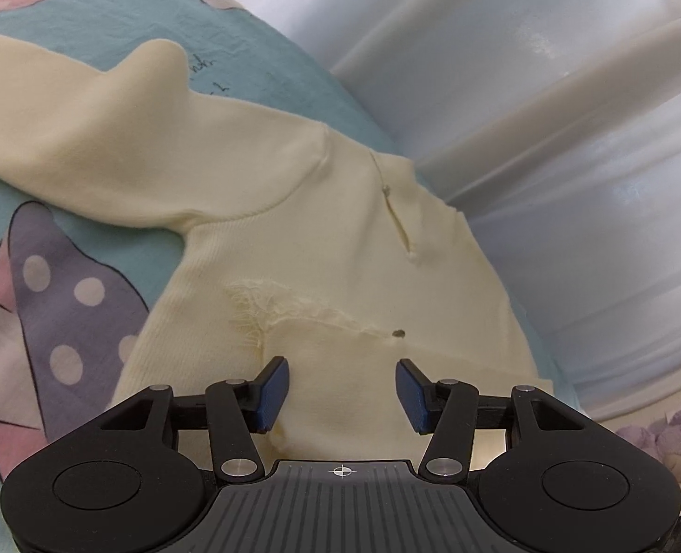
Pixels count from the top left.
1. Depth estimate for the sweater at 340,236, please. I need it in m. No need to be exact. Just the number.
0.24
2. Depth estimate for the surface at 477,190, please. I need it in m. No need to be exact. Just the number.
0.45
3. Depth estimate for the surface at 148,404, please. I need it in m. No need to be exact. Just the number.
0.08
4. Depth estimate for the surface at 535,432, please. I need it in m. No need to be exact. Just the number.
0.07
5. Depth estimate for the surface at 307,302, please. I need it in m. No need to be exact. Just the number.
0.18
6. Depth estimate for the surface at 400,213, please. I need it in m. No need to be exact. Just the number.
0.32
